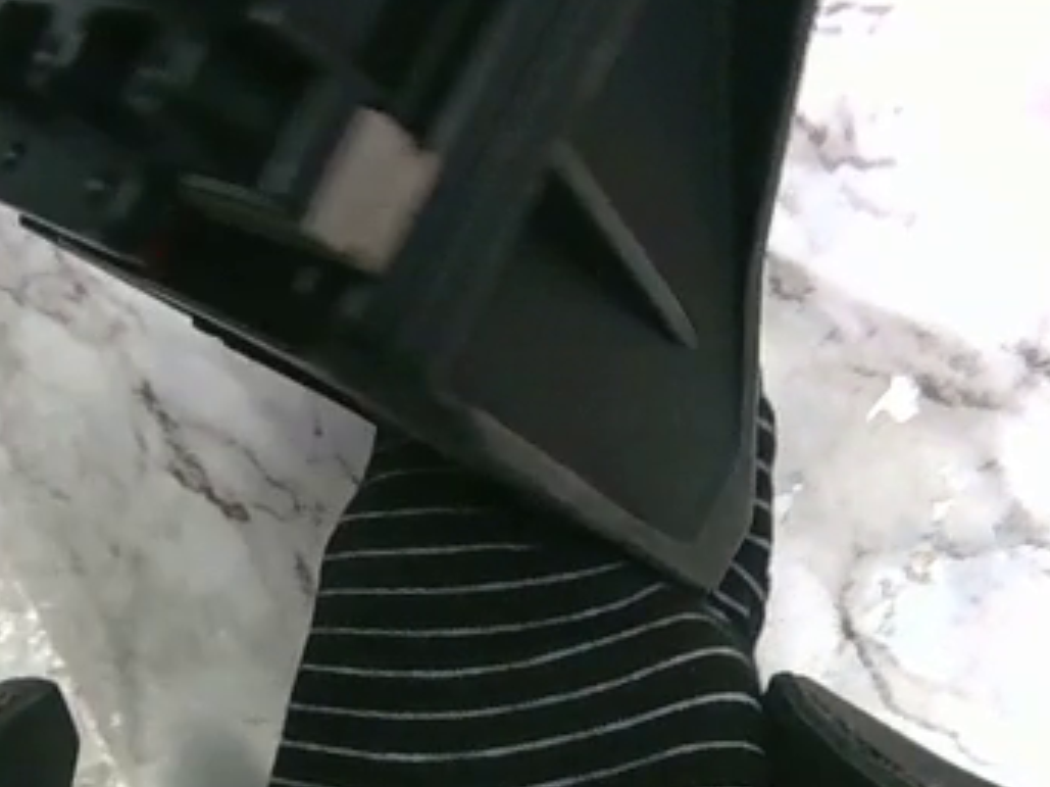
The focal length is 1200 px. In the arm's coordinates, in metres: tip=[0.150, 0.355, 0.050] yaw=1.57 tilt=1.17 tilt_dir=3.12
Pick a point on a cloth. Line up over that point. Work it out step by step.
Cloth: pixel (521, 773)
Going straight down, the gripper lands at: (412, 711)
Offset right in the image ≈ 0.012 m
Offset up in the image ≈ -0.009 m
Image right, in the arm's axes = (cos(yaw), sin(yaw)) = (cos(1.57), sin(1.57)) = (0.001, 1.000)
Image up, in the arm's axes = (-sin(yaw), cos(yaw)) = (-1.000, 0.001)
Move = offset right × image right + offset up × image up = 0.012 × (0.001, 1.000) + (-0.009) × (-1.000, 0.001) = (0.009, 0.012) m
Target = tip + move = (0.150, 0.355) + (0.009, 0.012) = (0.159, 0.367) m
Length of the move = √(0.009² + 0.012²) = 0.015 m
Lined up already (within 0.02 m)? 0.015 < 0.02, so yes
